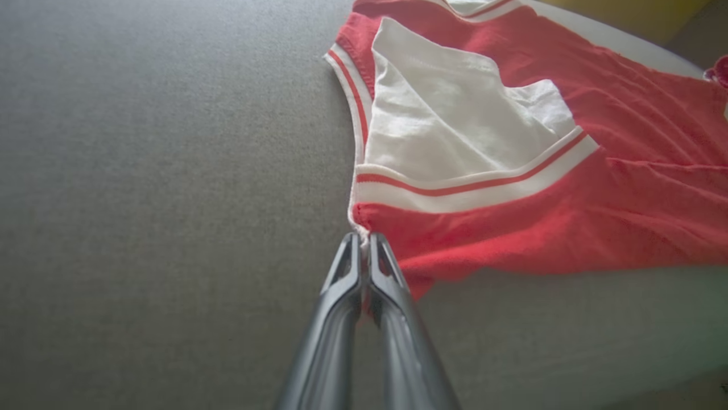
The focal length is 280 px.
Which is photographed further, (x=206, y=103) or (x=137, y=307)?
(x=206, y=103)

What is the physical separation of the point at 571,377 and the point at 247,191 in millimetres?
197

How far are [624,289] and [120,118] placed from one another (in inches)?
11.45

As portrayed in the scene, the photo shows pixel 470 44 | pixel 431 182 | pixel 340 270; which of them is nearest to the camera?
pixel 340 270

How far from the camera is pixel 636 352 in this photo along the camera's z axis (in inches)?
6.34

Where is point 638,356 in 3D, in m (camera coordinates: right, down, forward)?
(0.169, 0.086, 0.162)

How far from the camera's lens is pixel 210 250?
115 millimetres

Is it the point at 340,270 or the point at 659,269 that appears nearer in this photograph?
the point at 340,270

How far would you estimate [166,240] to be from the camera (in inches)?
4.41

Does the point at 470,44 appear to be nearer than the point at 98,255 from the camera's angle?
No

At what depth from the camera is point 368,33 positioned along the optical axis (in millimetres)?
180

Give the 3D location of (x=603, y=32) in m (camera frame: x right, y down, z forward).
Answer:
(0.325, -0.252, 0.357)

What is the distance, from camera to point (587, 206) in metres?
0.160

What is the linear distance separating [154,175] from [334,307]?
106 mm

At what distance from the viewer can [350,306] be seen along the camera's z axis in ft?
0.247

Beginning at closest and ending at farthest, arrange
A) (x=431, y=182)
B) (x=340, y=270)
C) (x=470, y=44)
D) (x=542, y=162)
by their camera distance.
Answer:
(x=340, y=270), (x=431, y=182), (x=542, y=162), (x=470, y=44)

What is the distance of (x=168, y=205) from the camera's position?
0.383 ft

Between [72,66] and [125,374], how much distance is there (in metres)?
0.159

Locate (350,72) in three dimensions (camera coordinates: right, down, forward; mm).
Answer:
(-8, -87, 165)

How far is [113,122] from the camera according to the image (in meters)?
0.127

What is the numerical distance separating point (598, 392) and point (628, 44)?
0.459 meters

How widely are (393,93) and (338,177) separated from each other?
0.058 m

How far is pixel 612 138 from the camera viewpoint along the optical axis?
0.657 feet
